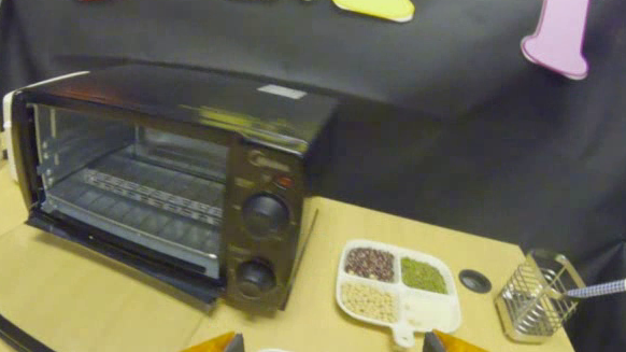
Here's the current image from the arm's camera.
For this image, determine the depth of the divided white dish seen at (432, 311). In centimetres, please. No need to be exact.

35 cm

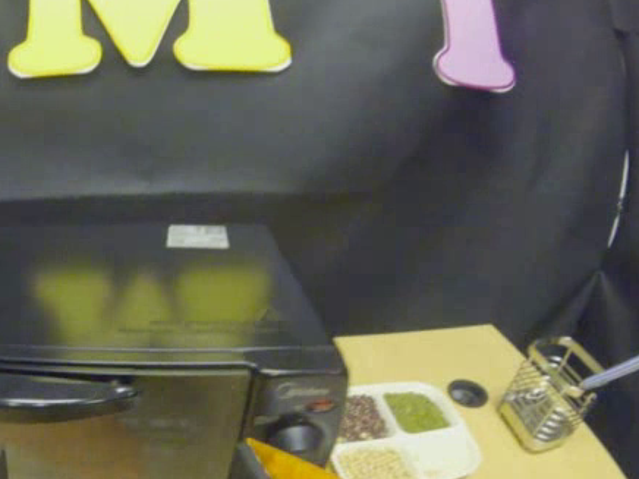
For this image, determine the depth of the small dark disc seen at (468, 393). In centimetres, please. No need to be exact.

51 cm

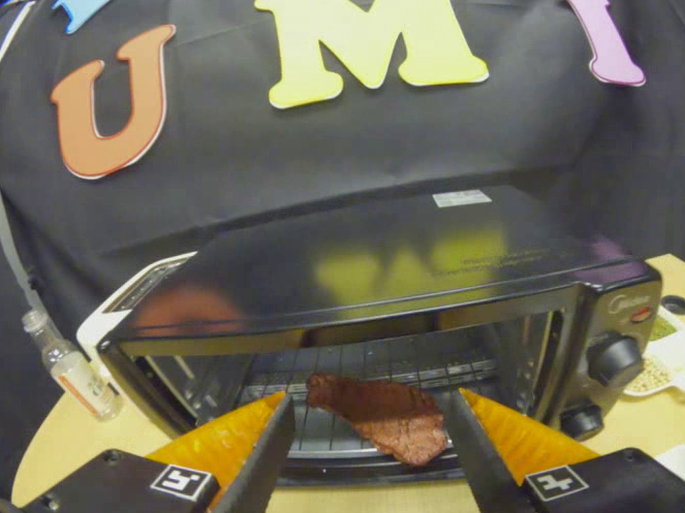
For this image, determine the depth of the toaster oven seen at (390, 305). In centimetres, please. No need to be exact.

14 cm

